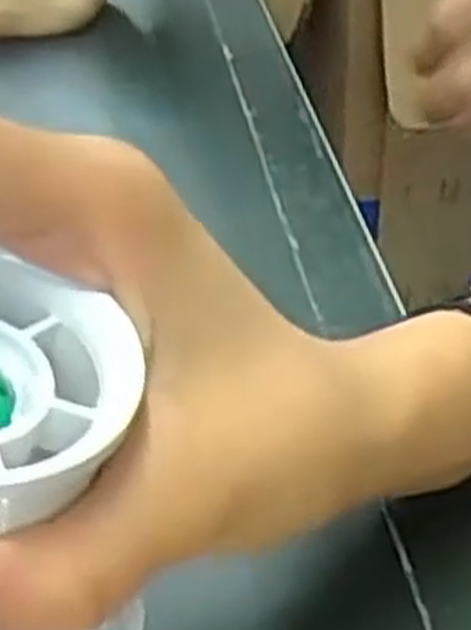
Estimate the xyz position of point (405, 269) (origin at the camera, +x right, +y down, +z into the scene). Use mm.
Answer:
(105, -28, 671)

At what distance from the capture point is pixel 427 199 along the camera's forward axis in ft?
2.106

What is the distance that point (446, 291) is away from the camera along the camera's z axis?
679 mm

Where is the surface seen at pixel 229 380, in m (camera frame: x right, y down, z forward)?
(-0.001, 0.011, 0.188)

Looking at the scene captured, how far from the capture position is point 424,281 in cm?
67.7

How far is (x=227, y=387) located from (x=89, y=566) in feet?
0.139

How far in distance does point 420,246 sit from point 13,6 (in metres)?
0.271

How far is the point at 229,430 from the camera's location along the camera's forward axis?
183mm

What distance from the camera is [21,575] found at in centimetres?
15.6

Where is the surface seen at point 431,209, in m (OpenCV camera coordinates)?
(0.116, -0.062, 0.646)

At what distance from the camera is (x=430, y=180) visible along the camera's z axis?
2.099 ft

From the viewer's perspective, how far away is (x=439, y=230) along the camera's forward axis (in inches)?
25.81

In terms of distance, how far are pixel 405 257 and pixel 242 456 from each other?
1.633ft

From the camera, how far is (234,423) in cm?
18.4

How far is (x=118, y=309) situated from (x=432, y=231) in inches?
19.55

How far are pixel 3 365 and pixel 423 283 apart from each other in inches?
20.57

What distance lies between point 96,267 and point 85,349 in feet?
0.045

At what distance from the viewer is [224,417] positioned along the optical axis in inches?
7.21
